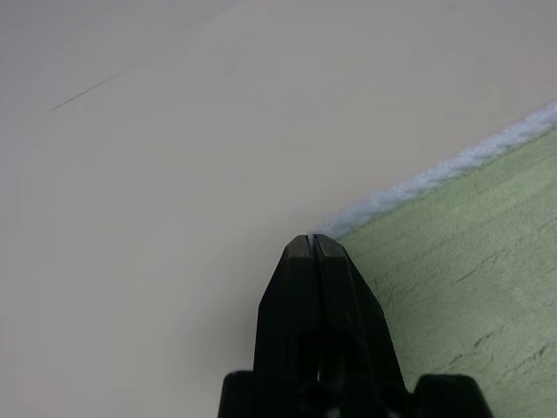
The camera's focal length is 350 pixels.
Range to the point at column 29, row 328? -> around 215 mm
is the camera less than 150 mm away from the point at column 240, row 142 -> no
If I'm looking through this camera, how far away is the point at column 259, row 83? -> around 262 mm
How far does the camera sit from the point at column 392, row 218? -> around 154 mm
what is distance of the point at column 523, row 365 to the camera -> around 120 mm
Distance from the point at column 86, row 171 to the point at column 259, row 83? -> around 152 mm
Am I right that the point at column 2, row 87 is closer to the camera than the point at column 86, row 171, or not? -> no
